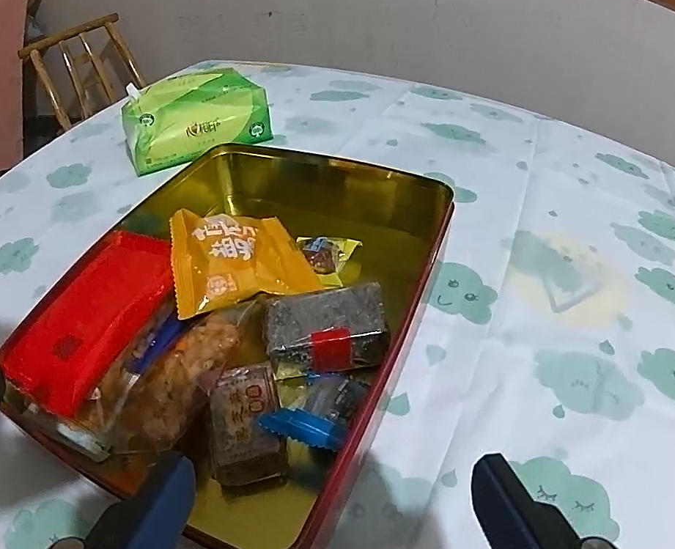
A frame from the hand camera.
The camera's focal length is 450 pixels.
Question: If I'm looking through this camera, how far away is the red packet at (91, 319)?
Answer: 189 mm

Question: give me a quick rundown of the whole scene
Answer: A table with a white cloth printed with green clouds holds an open gold tin of assorted wrapped snacks, with a green tissue pack behind it. Part of a wooden chair shows at the upper left in front of a plain wall. Two dark gripper fingers poke in at the bottom.

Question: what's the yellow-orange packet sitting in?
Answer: It's in the open gold tin with the other wrapped snacks.

Question: Give me the direct distance from the orange packet at (230, 261) to the red packet at (91, 319).
Answer: 74 mm

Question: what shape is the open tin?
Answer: It's rectangular with rounded corners.

